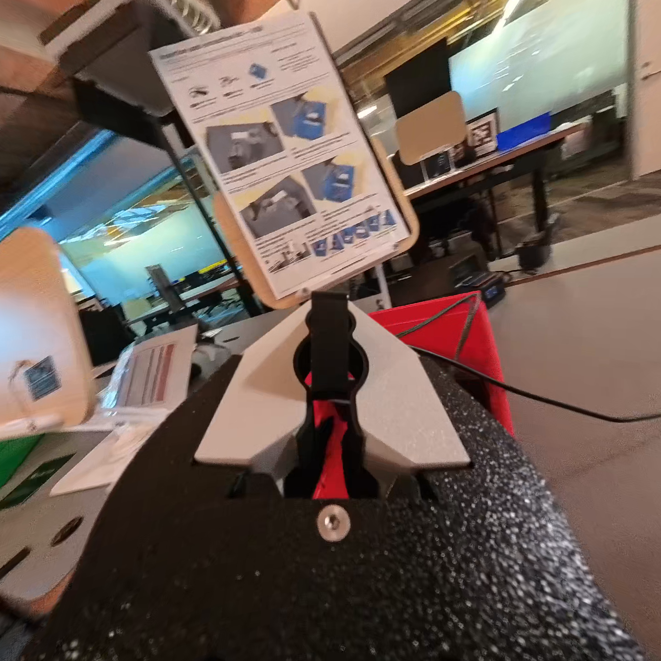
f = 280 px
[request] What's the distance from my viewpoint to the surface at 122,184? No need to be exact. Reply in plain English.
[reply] Roughly 435 cm from the viewpoint.
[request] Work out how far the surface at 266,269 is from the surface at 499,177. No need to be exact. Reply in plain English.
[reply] About 162 cm apart.
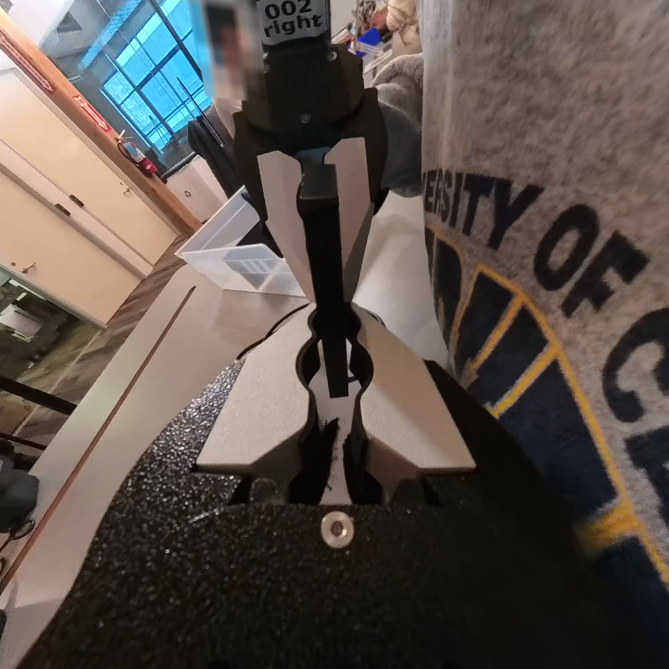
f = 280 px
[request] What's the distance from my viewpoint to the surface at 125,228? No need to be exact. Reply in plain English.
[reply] Roughly 406 cm from the viewpoint.
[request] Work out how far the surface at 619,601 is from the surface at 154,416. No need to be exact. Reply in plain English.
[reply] About 47 cm apart.
